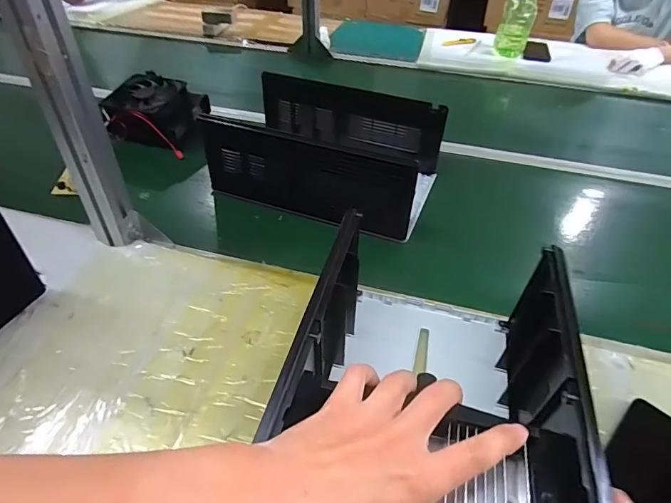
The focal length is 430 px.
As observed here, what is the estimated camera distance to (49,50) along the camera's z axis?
414 mm

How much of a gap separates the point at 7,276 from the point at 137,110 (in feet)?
1.36

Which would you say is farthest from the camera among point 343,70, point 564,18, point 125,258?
point 564,18

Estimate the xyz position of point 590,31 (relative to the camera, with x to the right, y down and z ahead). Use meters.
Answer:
(0.779, -0.671, 1.322)

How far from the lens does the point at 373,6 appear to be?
93.23 inches

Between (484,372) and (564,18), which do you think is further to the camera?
(564,18)

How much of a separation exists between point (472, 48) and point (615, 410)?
1120 millimetres

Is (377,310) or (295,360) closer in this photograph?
(295,360)

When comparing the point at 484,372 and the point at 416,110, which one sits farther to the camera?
the point at 416,110

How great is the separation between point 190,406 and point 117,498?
24.7 centimetres

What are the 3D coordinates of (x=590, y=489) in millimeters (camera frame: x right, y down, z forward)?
(153, 142, 259)

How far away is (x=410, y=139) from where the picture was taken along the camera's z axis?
0.74 metres

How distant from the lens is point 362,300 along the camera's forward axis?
20.75 inches

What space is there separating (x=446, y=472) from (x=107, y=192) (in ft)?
1.61

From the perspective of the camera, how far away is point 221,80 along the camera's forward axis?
193.2 centimetres

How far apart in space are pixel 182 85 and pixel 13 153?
39.03 inches

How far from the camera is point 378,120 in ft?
2.44

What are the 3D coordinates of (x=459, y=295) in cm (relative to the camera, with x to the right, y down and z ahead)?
(20.6, 7.3, 72.1)

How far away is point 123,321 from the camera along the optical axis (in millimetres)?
498

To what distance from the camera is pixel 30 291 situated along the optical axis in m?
0.50

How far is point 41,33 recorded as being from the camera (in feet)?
1.33

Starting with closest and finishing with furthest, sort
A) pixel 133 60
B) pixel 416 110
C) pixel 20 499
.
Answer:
pixel 20 499 < pixel 416 110 < pixel 133 60

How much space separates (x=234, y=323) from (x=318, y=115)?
0.44 m
